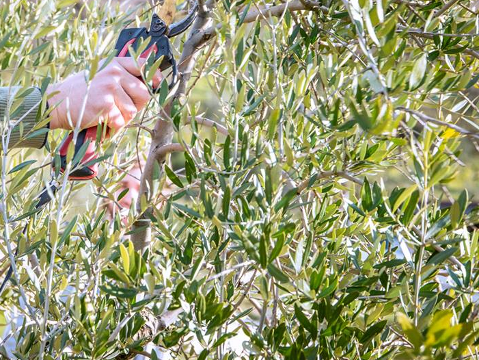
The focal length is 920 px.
the pruning shears at pixel (124, 49) grip opening:
0.07 metres
depth reading for the pruning shears at pixel (124, 49):
1.06 metres
